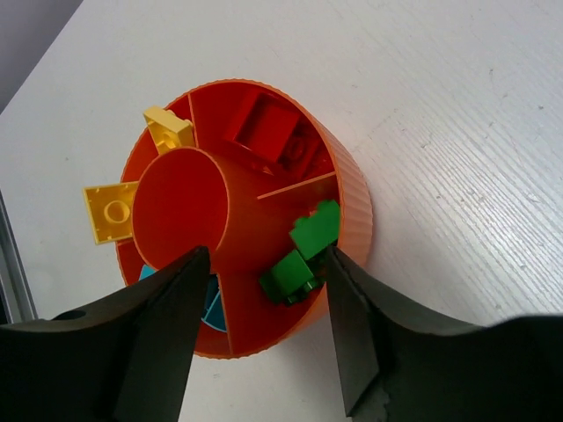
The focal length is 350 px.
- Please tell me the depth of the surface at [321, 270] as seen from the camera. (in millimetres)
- The surface at [321, 270] sits about 194 mm away.
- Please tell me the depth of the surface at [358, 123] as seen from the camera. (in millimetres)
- The surface at [358, 123] sits about 248 mm away.
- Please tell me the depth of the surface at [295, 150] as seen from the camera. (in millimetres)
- The surface at [295, 150] sits about 186 mm away.
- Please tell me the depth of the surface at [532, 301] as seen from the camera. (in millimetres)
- The surface at [532, 301] sits about 194 mm away.
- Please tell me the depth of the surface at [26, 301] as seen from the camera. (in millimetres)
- The surface at [26, 301] sits about 419 mm away.
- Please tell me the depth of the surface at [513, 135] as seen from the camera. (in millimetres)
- The surface at [513, 135] sits about 205 mm away.
